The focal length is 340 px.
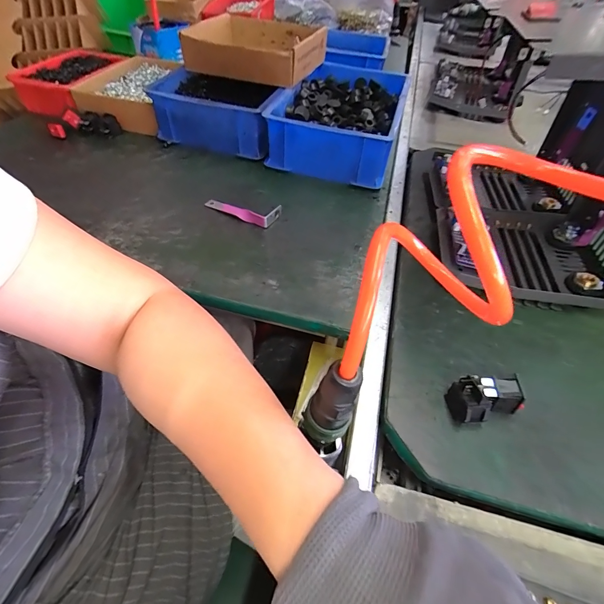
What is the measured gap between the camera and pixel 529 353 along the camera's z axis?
13.61 inches

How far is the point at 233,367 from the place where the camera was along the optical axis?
21.1 cm

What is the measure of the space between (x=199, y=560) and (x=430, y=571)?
13.58 inches

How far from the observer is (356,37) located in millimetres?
843

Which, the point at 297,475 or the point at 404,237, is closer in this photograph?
the point at 297,475

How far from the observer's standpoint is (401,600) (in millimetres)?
123

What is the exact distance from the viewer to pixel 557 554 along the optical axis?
9.65 inches

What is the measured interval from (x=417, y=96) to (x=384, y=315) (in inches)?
27.92

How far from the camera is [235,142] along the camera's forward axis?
1.799ft

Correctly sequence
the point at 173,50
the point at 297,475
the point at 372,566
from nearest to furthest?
1. the point at 372,566
2. the point at 297,475
3. the point at 173,50

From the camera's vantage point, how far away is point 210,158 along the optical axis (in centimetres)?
57.4

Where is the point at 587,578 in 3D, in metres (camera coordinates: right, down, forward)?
(0.202, 0.196, 0.238)

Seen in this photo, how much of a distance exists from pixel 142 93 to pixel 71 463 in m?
0.67

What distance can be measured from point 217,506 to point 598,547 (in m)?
0.36

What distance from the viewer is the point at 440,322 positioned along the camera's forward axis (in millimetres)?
363

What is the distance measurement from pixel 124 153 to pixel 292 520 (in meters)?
0.62

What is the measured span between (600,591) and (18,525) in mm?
423

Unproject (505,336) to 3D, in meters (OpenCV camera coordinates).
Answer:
(0.216, 0.037, 0.359)

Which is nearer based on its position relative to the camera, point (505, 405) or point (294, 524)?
point (294, 524)

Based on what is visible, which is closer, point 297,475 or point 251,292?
point 297,475

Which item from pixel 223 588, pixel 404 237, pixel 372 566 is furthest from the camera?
pixel 223 588

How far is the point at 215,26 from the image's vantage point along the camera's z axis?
693 millimetres

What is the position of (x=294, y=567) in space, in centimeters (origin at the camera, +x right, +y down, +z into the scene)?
(-0.3, 10.5, 13.3)
